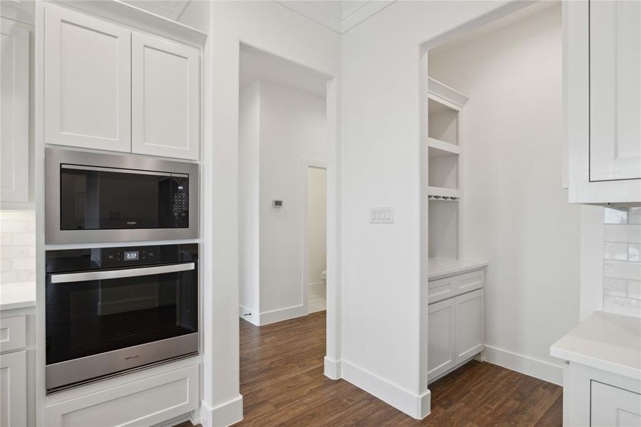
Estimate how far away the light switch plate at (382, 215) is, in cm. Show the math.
Edge pixels: (369, 215), (393, 215)
Physical size ≈ 17.6 cm
Apparent size = 393 − 369 = 24 px
Focal length ≈ 340 px
Distance = focal length × physical size / apparent size = 340 × 17.6 / 24 = 249.3 cm
